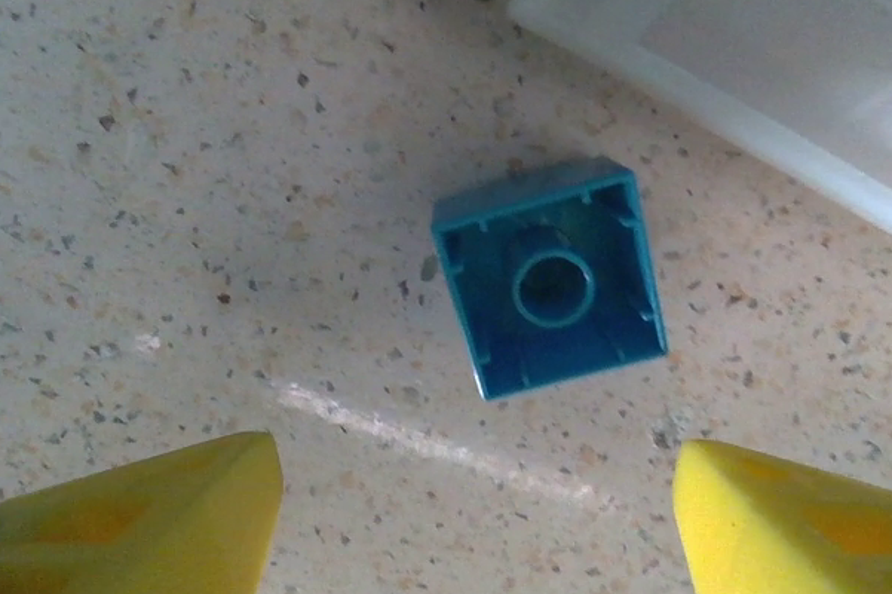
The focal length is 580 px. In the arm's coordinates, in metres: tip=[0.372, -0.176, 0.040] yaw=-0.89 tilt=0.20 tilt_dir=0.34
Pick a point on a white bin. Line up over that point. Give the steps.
White bin: at (765, 34)
Spot straight below the gripper: (467, 382)
Error right in the image ≈ 0.033 m
Error up in the image ≈ 0.065 m
Image right, in the arm's axes = (cos(yaw), sin(yaw)) = (cos(-0.89), sin(-0.89)) = (0.629, -0.777)
Image up, in the arm's axes = (-sin(yaw), cos(yaw)) = (0.777, 0.629)
Move = error right × image right + error up × image up = 0.033 × (0.629, -0.777) + 0.065 × (0.777, 0.629) = (0.071, 0.015) m
New position = tip + move = (0.372, -0.176) + (0.071, 0.015) = (0.443, -0.161) m
Distance to move = √(0.071² + 0.015²) = 0.073 m
Lined up to begin with (within 0.02 m)? 0.073 ≥ 0.02, so no
